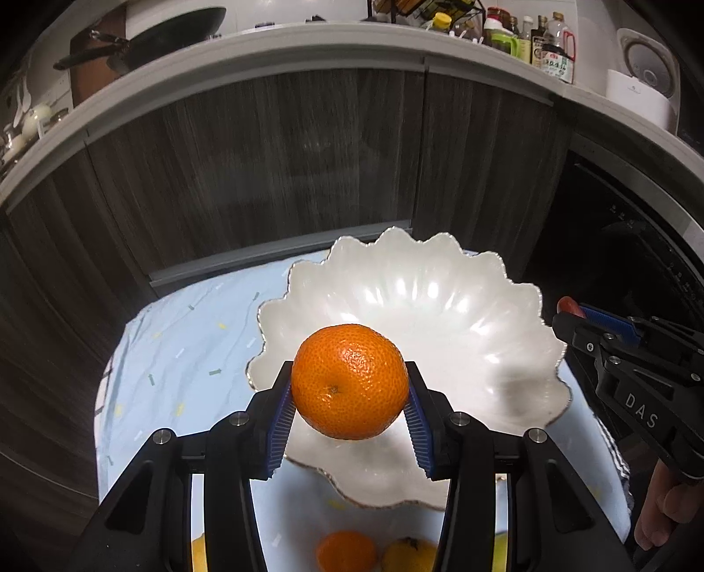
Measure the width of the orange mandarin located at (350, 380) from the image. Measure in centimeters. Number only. 4.3
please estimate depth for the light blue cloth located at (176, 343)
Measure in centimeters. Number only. 28.1
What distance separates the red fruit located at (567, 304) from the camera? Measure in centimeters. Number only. 13.7
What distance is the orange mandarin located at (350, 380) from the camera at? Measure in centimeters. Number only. 8.7
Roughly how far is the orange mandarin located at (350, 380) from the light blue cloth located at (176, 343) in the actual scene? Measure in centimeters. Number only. 28.9
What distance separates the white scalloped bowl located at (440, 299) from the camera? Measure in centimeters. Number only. 30.0
